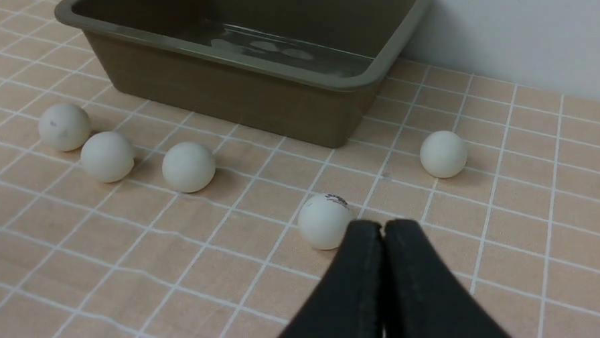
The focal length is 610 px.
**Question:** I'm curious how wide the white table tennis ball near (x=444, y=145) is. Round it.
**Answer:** roughly 4 cm

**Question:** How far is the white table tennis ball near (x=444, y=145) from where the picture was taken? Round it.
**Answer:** Estimated at 51 cm.

